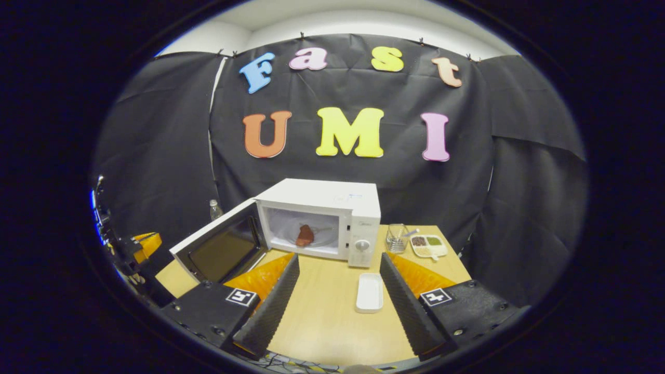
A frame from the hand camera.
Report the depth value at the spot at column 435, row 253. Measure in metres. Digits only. 0.556
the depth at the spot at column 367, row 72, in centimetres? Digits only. 70.1
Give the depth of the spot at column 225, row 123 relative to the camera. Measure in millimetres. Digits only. 824
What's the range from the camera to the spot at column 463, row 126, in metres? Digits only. 0.665
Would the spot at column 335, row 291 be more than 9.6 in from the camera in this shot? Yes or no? Yes.
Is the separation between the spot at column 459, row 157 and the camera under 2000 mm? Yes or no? Yes.
